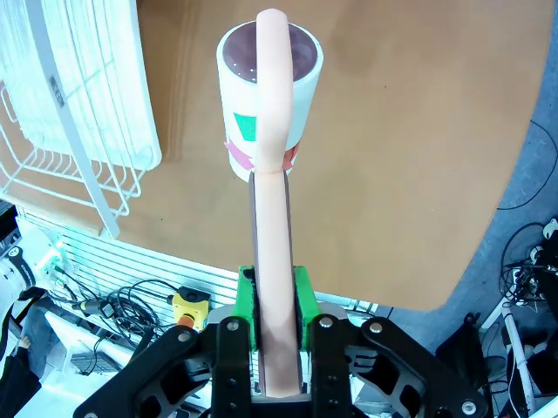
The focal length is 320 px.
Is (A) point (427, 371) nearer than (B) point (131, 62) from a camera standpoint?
Yes

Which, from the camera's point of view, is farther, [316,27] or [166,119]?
[166,119]

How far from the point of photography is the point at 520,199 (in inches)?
45.63

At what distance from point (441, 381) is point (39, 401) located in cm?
147.2

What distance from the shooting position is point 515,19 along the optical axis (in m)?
0.240

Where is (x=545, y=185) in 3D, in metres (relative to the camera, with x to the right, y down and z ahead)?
(1.239, -0.141, 1.092)

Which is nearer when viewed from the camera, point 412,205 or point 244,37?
point 244,37

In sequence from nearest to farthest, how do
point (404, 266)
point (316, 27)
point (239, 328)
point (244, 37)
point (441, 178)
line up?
point (239, 328), point (244, 37), point (316, 27), point (441, 178), point (404, 266)

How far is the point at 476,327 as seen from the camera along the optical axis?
156.3cm

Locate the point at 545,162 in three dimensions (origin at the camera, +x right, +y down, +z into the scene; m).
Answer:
(1.198, -0.243, 1.044)

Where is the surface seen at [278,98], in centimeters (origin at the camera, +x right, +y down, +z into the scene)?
(0.0, -4.6, 11.7)

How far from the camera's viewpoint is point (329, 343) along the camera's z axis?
0.099 meters

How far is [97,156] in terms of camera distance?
45.1 cm

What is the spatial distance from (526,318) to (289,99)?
2018mm

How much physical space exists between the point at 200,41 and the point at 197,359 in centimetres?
36.6

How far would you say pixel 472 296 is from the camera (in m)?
1.475

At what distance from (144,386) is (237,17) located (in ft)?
1.217

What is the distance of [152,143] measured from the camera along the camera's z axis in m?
0.407

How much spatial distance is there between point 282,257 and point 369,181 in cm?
28.4

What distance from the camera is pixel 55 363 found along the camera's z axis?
101.3 centimetres

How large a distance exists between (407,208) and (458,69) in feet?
0.631

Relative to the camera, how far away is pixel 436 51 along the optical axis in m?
0.292

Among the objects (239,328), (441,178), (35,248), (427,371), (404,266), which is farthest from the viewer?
(35,248)
